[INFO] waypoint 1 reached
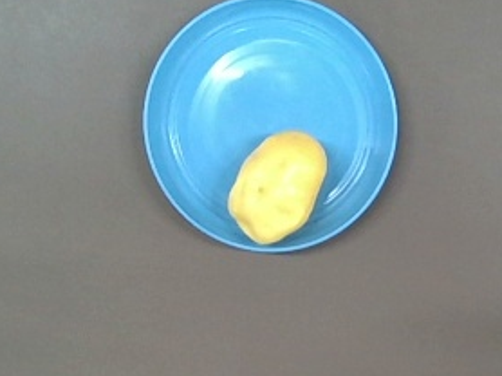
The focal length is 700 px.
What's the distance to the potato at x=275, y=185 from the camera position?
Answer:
approx. 53.3 cm
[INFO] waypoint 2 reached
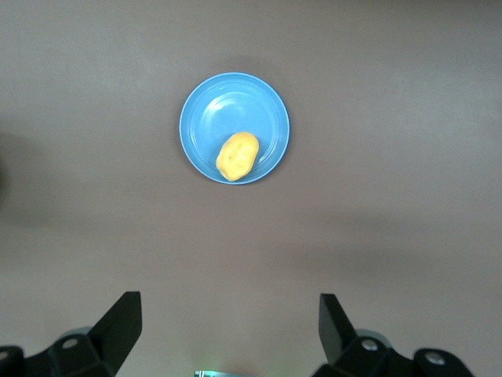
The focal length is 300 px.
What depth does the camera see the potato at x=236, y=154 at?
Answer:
approx. 53.1 cm
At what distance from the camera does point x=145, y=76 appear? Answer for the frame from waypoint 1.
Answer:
approx. 59.0 cm
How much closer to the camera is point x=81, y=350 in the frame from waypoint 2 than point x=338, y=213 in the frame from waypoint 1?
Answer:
46.2 cm
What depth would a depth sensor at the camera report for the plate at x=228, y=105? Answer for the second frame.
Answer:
approx. 56.2 cm
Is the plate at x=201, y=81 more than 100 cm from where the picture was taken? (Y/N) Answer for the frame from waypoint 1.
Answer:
N
